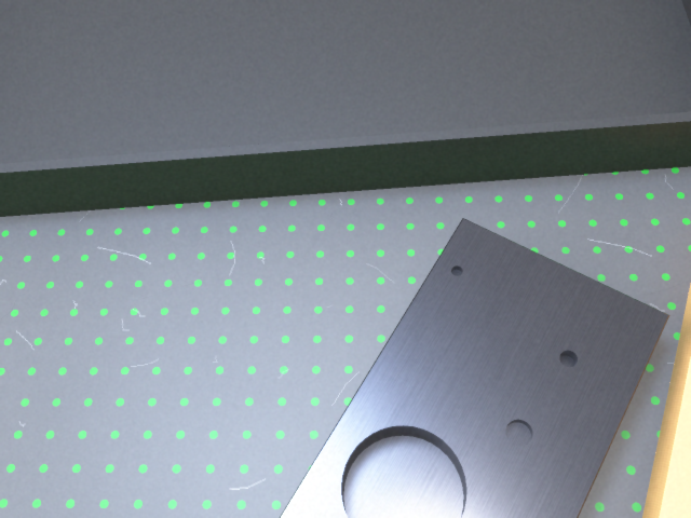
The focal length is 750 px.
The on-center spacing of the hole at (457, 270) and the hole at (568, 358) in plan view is 4.9 centimeters.
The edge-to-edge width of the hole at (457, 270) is 0.4 centimeters.
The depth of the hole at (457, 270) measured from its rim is 0.3 centimeters.
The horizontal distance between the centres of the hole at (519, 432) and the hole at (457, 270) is 6.1 centimeters.
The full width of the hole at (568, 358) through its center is 0.6 centimeters.
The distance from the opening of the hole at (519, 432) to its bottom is 0.4 centimeters.
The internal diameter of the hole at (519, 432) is 0.9 centimeters.
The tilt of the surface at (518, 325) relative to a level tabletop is 0 degrees.
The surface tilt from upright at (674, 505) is 90 degrees.
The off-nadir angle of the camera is 27 degrees.
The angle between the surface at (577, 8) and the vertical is 90 degrees.
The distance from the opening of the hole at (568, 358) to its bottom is 0.5 centimeters.
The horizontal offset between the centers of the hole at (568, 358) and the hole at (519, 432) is 3.1 centimeters.
